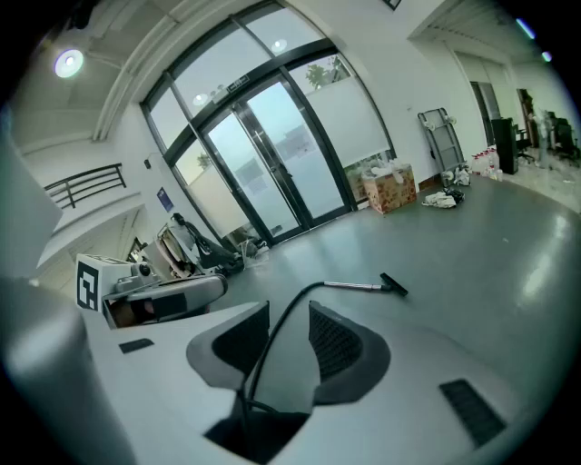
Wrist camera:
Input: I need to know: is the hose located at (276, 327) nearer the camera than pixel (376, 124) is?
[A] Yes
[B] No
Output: [A]
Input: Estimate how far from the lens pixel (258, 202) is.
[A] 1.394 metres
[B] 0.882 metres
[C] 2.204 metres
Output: [C]
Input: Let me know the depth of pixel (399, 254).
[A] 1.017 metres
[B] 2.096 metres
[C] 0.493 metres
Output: [A]
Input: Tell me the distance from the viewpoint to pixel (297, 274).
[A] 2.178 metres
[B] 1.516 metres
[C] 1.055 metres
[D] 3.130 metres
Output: [B]
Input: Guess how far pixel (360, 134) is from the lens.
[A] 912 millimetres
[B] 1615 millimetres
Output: [B]
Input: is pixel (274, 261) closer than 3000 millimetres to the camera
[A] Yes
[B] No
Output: [A]
